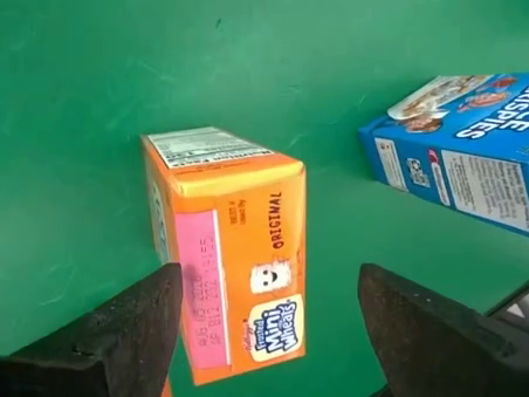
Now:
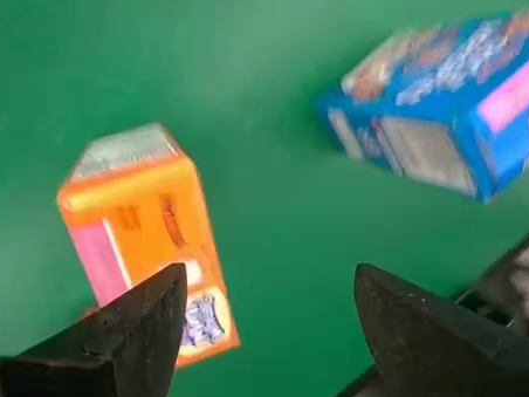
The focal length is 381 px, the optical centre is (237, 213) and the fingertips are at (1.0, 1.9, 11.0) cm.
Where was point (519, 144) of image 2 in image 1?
out of view
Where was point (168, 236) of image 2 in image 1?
[269, 236]
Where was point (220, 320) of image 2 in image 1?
[296, 328]
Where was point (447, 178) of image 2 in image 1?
[503, 214]
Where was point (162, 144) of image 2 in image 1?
[249, 145]
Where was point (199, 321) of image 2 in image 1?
[278, 328]
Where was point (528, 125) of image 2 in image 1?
out of view
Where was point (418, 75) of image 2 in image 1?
[477, 115]
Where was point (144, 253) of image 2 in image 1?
[243, 250]
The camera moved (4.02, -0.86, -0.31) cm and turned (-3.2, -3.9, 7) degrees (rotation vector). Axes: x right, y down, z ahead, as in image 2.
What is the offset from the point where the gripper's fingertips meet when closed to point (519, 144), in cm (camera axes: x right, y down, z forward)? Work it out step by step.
Match in image 1: out of view, so can't triangulate
Estimated depth ≈ 14.5 cm
Right of the camera ≈ 10.9 cm
Down from the camera ≈ -2.7 cm
From the fingertips = (right, down, depth) − fingertips = (10.9, -2.7, 14.5) − (1.0, 1.9, 11.0) = (9.9, -4.6, 3.5) cm
Between the fingers? no
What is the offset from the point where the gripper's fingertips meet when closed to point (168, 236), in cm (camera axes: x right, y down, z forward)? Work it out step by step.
Match in image 1: (269, 236)
Lens distortion: small
With the camera's turn undone = (269, 236) rotated by (3.2, 3.9, -7) degrees = (296, 209)
Parallax in x = 296 − 168 = 128 px
Pixels from centre = 296 − 237 = 59 px
Depth = (focal length × move right − pixels from centre × move ahead) / parallax = (381 × 4.02 − 59 × (-0.31)) / 128 = (1531.62 − (-18.29)) / 128 = 1549.91 / 128 = 12.1 cm
Right of the camera = (x − centre x) × depth / focal length = (168 − 237) × 12.1 / 381 = -2.2 cm
Down from the camera = (y − centre y) × depth / focal length = (236 − 213) × 12.1 / 381 = 0.7 cm
From the fingertips = (right, down, depth) − fingertips = (-2.2, 0.7, 12.1) − (1.0, 1.9, 11.0) = (-3.2, -1.2, 1.1) cm
Between the fingers? maybe
